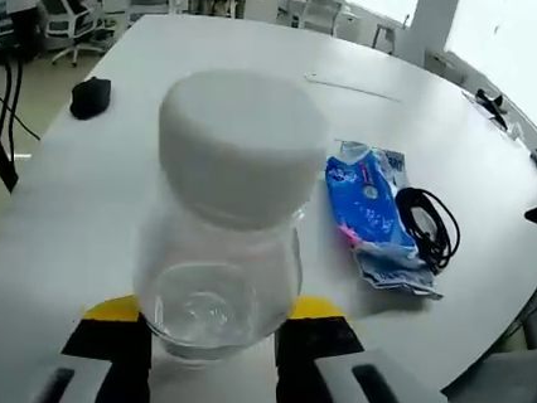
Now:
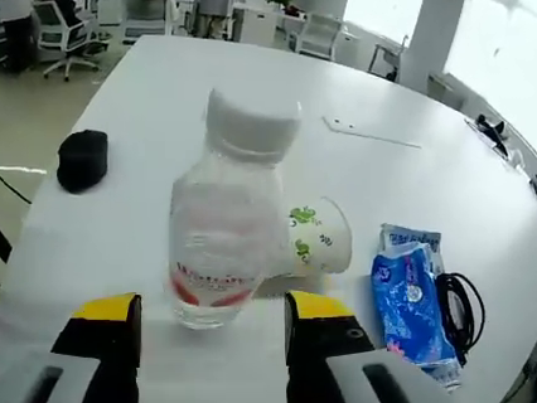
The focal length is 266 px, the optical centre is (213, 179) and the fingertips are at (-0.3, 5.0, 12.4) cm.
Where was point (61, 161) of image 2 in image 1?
[73, 98]
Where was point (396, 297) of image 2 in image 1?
[351, 195]
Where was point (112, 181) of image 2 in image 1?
[114, 111]
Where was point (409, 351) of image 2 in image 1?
[363, 236]
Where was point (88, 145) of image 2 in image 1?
[95, 87]
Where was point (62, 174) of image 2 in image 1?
[73, 106]
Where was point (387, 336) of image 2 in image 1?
[341, 222]
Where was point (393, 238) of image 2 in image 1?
[353, 153]
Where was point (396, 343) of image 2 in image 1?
[350, 228]
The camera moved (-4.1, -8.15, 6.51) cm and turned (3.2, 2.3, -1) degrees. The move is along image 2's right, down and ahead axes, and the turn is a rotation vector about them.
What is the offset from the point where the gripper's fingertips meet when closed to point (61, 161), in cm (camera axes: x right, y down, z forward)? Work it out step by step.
In image 1: (73, 98)
Lens distortion: too large to triangulate
Estimated depth ~ 26.3 cm
Right of the camera ~ -17.1 cm
Down from the camera ~ -2.0 cm
From the fingertips = (right, down, depth) - fingertips = (-17.1, -2.0, 26.3) - (-0.3, 5.0, 12.4) = (-16.8, -7.0, 13.9) cm
Between the fingers? no
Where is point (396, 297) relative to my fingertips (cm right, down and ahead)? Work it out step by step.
In image 1: (351, 195)
Lens distortion: too large to triangulate
Estimated depth ~ 19.1 cm
Right of the camera ~ 17.5 cm
Down from the camera ~ 11.3 cm
From the fingertips = (right, down, depth) - fingertips = (17.5, 11.3, 19.1) - (-0.3, 5.0, 12.4) = (17.8, 6.3, 6.7) cm
Between the fingers? no
